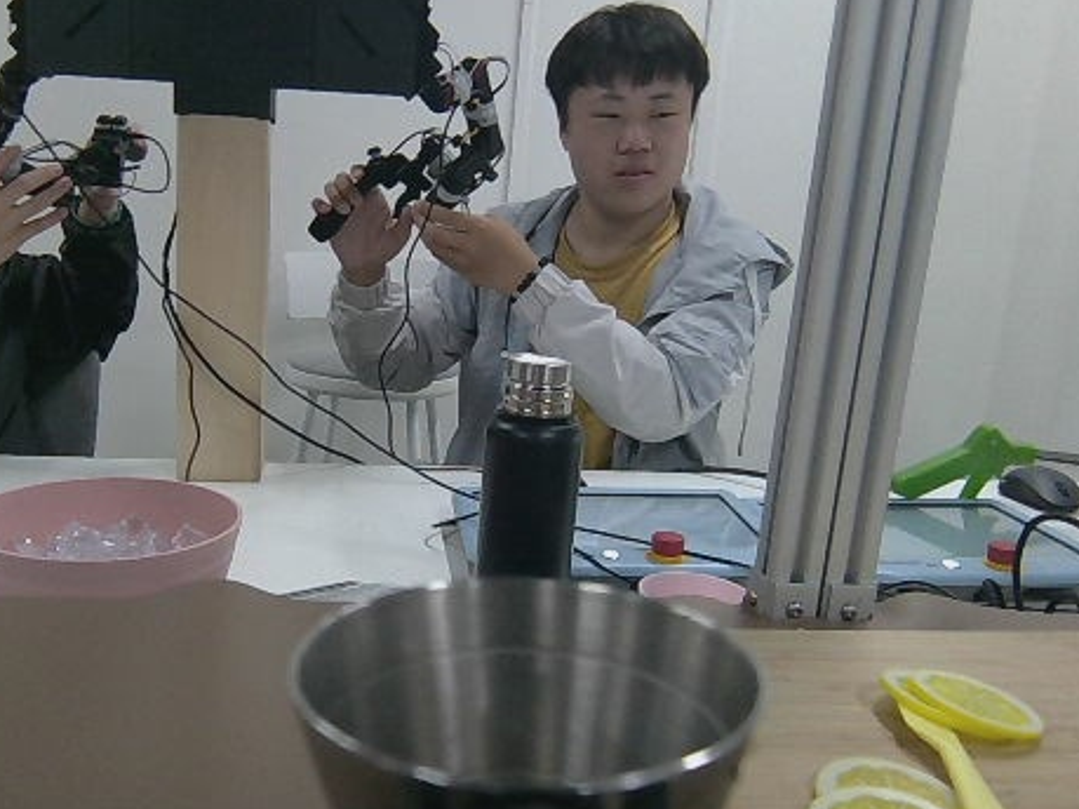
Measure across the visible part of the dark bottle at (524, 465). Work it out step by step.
Physical span ~ 6.6 cm
Opposite edges: (485, 463), (579, 469)
Span in the image = sqrt((579 - 485)**2 + (469 - 463)**2) = 94 px
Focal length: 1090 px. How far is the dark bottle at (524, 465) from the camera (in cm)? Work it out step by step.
Depth = focal length * physical span / span in the image = 1090 * 6.6 / 94 = 76.5 cm
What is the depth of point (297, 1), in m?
1.115
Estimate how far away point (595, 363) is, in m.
1.282
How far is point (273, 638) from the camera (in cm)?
58.3
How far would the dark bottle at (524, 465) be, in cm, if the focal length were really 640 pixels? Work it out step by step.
Depth = focal length * physical span / span in the image = 640 * 6.6 / 94 = 44.9 cm
